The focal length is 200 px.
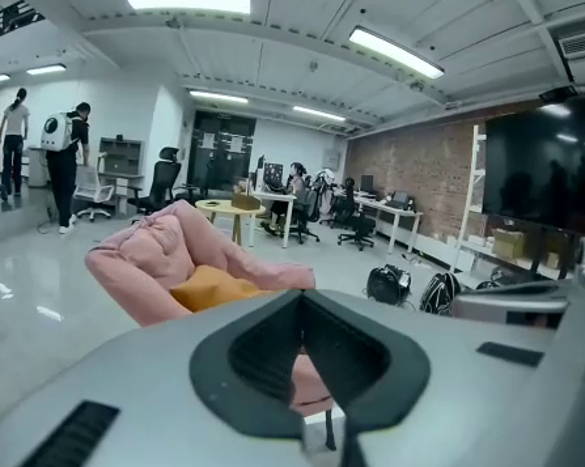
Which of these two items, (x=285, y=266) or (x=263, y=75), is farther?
(x=263, y=75)

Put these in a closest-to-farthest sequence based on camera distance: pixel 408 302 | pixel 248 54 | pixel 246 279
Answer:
pixel 246 279, pixel 408 302, pixel 248 54

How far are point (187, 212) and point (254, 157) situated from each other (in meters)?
4.248

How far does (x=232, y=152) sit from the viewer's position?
173.58 inches

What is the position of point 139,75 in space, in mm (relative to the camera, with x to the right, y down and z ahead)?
(-2743, -2609, 2232)

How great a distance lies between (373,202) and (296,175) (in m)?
1.819

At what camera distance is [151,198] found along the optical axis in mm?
2151

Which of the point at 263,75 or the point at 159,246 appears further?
the point at 263,75

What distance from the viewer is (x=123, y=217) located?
258.8cm

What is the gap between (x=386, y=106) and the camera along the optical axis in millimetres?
3379

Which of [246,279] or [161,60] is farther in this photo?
[161,60]

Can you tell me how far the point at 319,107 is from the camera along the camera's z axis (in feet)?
12.312

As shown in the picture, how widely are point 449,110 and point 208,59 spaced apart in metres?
4.153

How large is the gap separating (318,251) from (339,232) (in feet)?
4.651

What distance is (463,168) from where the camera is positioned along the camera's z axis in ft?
7.603

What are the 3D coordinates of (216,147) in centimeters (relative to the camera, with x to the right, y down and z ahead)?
(-186.7, -204.1, 430.1)

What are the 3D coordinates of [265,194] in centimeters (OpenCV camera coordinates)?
(-35.4, -49.7, 247.8)

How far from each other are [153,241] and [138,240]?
1.83 inches

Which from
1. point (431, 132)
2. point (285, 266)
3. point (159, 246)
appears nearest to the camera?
point (159, 246)

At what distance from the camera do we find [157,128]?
283.4 cm

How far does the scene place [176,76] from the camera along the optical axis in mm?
2798

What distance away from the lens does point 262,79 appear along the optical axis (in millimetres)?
3004

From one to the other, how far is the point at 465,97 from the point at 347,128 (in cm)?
294.0
